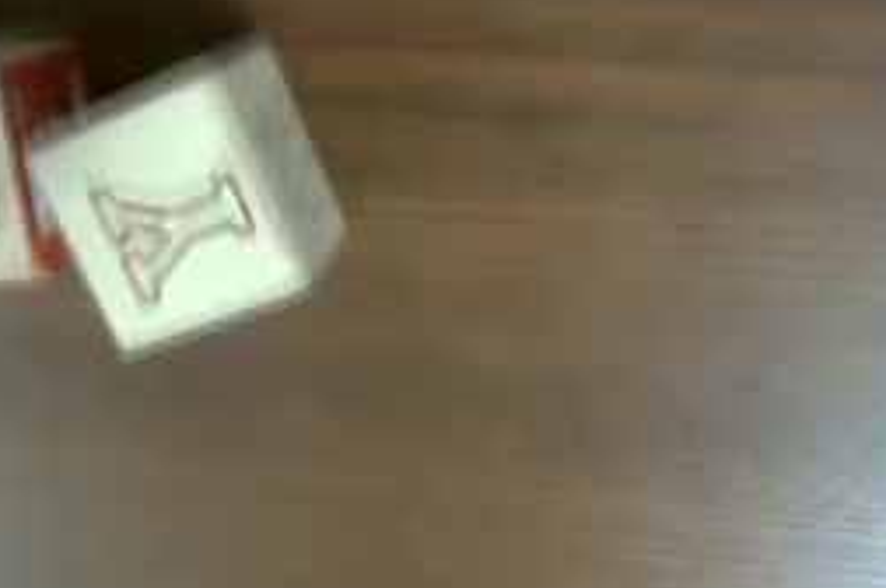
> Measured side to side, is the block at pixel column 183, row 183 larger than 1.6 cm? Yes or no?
Yes.
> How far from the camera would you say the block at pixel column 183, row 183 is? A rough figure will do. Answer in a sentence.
The estimated depth of the block at pixel column 183, row 183 from the camera is 14 cm.
